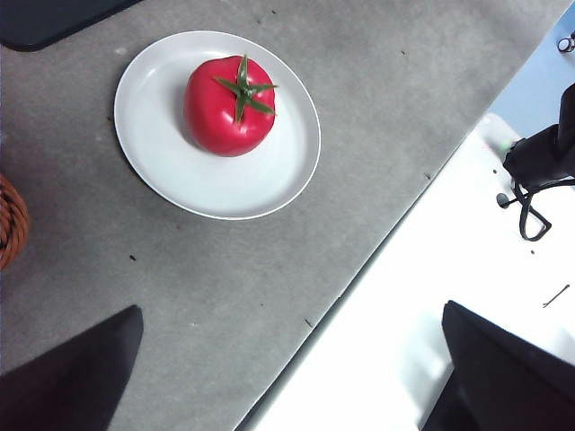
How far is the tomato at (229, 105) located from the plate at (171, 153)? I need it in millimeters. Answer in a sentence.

The distance of the tomato at (229, 105) from the plate at (171, 153) is about 75 mm.

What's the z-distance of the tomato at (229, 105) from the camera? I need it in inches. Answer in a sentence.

The range from the camera to the tomato at (229, 105) is 12.6 in.

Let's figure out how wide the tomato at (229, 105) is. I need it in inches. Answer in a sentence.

For the tomato at (229, 105), the width is 2.9 in.

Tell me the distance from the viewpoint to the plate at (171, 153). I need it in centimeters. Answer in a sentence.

The plate at (171, 153) has a depth from the camera of 35.8 cm.

